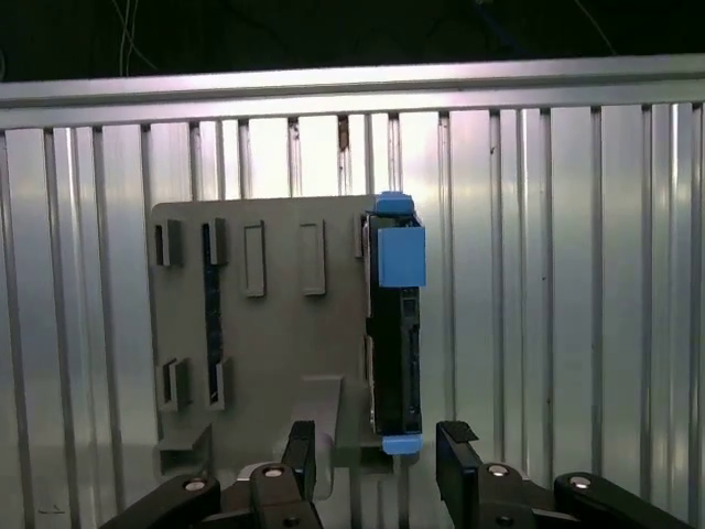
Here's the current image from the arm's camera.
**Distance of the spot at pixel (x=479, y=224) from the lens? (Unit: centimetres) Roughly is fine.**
Approx. 35 centimetres

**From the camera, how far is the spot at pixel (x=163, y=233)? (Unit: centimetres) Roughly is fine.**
Approx. 32 centimetres

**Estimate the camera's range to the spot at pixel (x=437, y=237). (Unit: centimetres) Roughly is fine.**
Approx. 35 centimetres

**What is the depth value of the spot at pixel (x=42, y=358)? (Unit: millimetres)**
Approx. 363 millimetres

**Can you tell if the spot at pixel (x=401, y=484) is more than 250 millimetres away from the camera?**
Yes

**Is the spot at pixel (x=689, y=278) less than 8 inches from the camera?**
No

